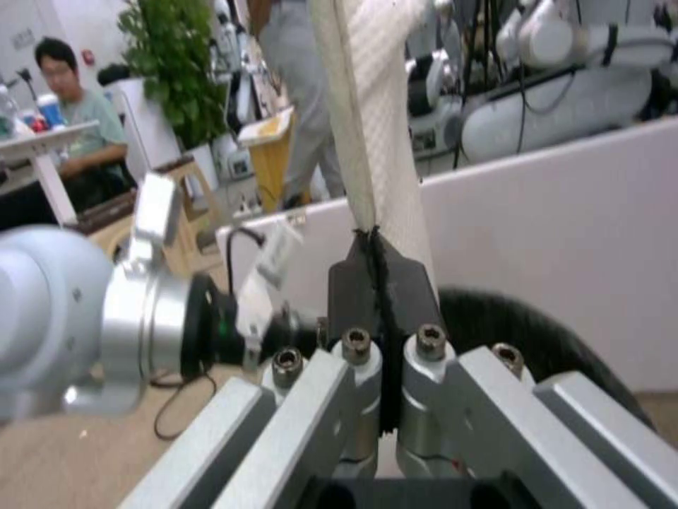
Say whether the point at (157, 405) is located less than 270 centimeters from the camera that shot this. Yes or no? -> Yes.
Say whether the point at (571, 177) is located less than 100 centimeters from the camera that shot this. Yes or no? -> Yes.
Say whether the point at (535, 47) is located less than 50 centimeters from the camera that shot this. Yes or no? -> No.
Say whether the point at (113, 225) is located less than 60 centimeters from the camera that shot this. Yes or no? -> No.
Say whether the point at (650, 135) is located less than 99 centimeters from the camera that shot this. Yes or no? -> Yes.
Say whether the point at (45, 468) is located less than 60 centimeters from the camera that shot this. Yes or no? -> No.
